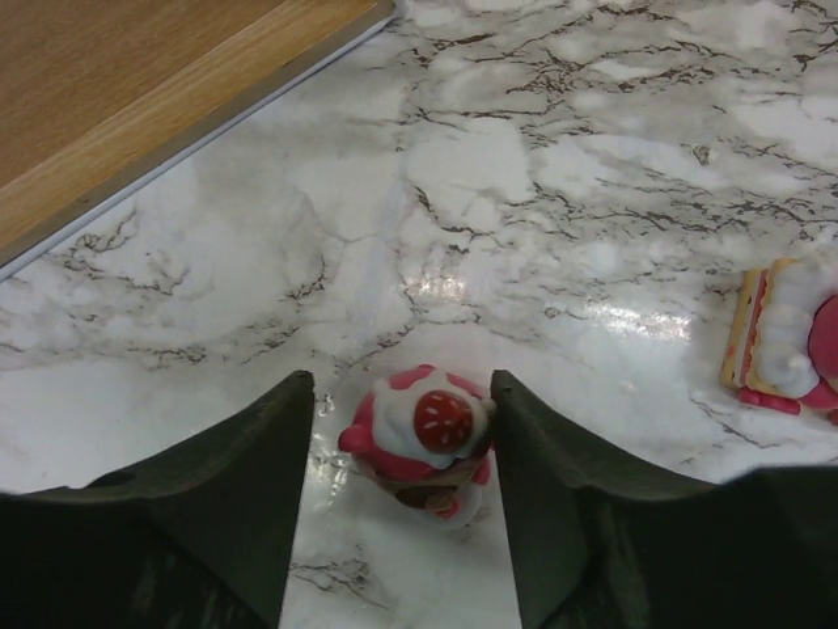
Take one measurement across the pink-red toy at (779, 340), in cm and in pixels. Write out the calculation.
Real size ≈ 4.1 cm
Edges: (779, 260), (779, 410)
Size in the image = 410 − 260 = 150 px
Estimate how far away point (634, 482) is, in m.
0.071
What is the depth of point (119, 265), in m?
0.192
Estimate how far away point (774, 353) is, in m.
0.130
